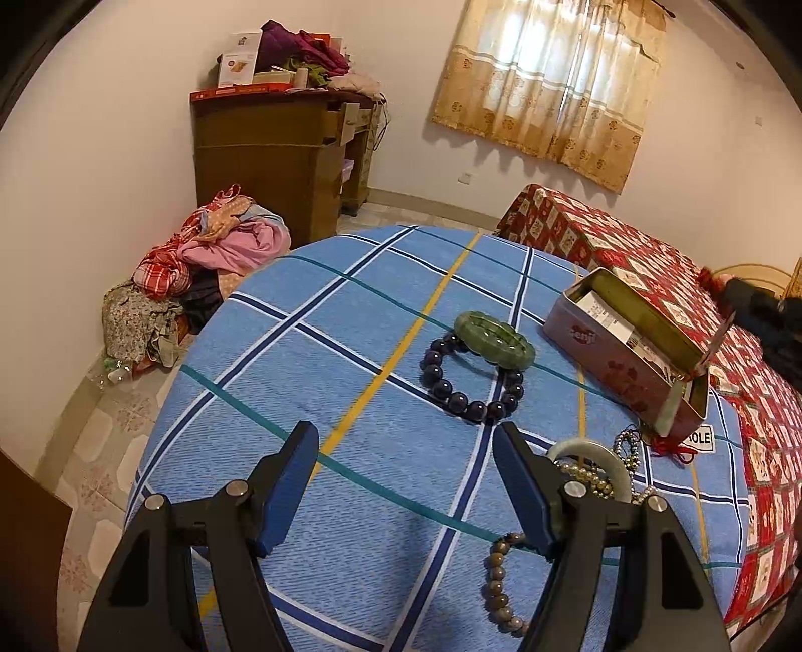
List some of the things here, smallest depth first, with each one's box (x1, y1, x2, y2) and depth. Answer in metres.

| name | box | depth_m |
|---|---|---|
| black bead bracelet | [421, 333, 524, 423] | 0.195 |
| silver bead necklace | [482, 426, 656, 638] | 0.201 |
| green jade bangle | [454, 311, 535, 371] | 0.224 |
| pile of clothes | [102, 185, 291, 371] | 0.792 |
| wooden desk | [190, 91, 382, 247] | 0.899 |
| purple cloth | [178, 217, 291, 275] | 0.921 |

